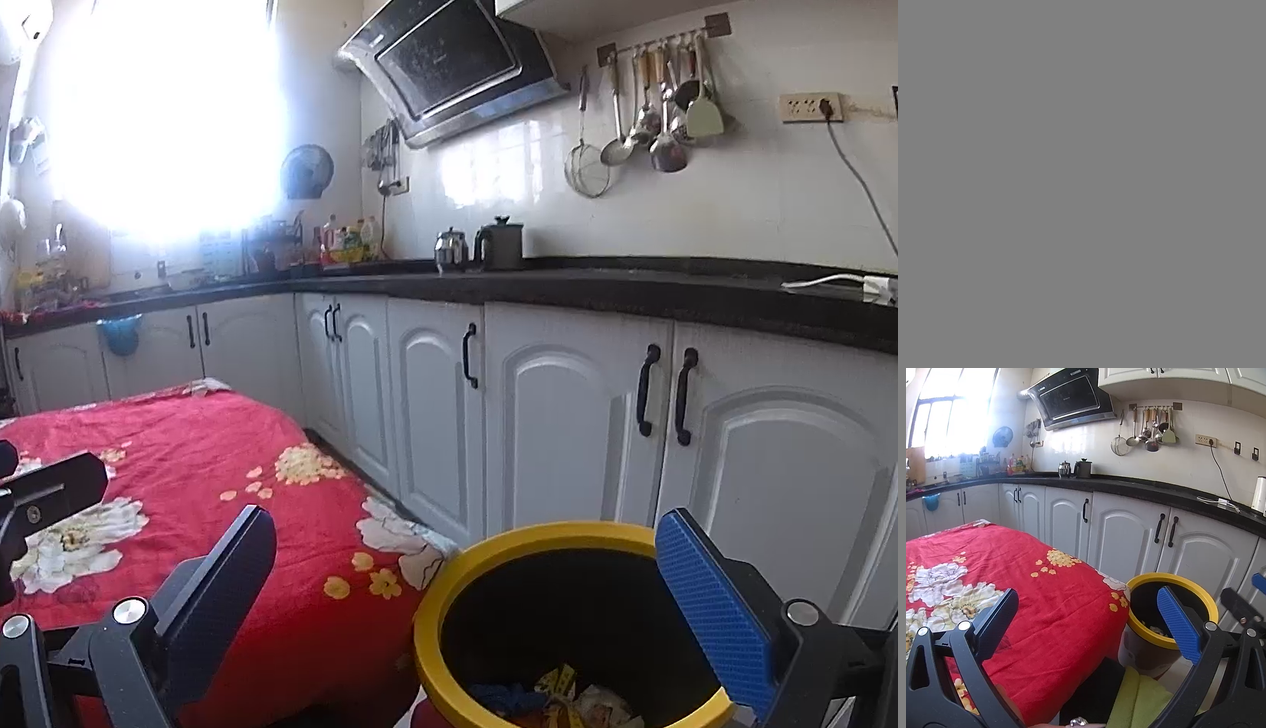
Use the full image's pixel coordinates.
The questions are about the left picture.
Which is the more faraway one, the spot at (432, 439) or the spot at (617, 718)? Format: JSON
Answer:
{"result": "spot at (432, 439)"}
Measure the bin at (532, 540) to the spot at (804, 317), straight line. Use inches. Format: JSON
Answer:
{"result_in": 14.4}
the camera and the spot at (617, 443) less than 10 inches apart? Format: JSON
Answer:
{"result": false}
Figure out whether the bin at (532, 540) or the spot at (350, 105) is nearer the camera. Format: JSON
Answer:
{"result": "bin at (532, 540)"}
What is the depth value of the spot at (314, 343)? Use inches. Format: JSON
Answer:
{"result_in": 68.1}
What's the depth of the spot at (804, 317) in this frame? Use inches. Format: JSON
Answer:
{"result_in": 15.2}
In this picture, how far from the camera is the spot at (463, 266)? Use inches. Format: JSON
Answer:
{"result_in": 58.1}
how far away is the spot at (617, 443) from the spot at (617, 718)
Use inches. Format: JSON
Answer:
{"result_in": 15.5}
